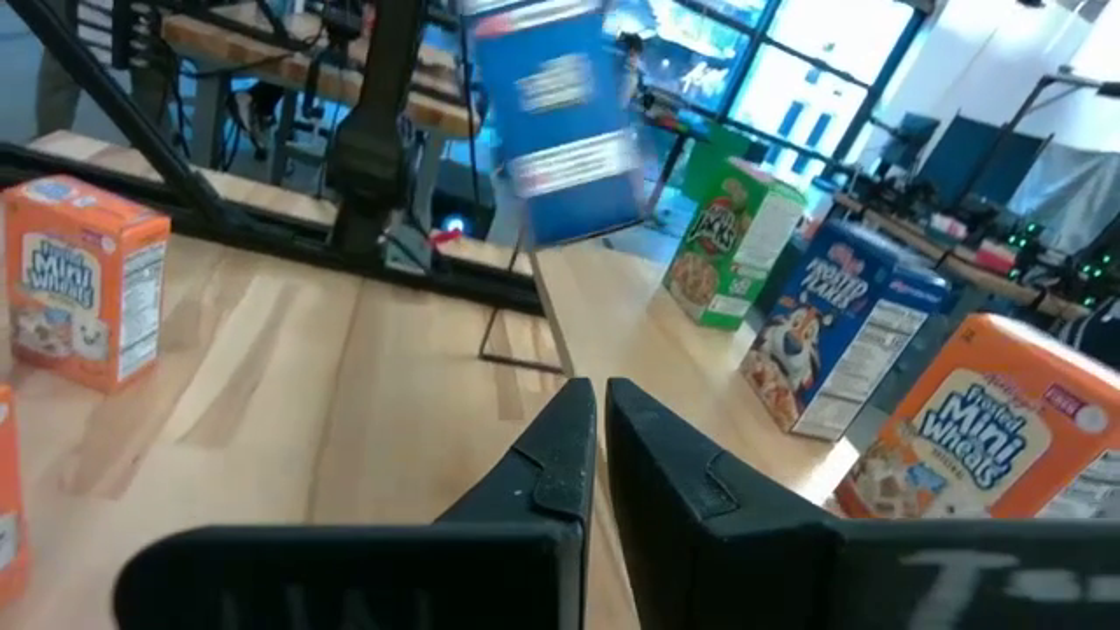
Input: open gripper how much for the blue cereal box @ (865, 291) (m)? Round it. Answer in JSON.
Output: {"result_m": 0.08}
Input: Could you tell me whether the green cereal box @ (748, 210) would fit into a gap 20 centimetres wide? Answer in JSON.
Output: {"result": true}
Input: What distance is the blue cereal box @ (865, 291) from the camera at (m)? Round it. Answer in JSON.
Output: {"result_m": 0.32}
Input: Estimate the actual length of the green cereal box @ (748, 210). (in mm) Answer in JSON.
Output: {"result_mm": 124}
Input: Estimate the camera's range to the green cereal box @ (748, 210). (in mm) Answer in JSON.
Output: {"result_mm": 425}
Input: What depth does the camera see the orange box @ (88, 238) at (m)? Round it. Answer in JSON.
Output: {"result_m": 0.34}
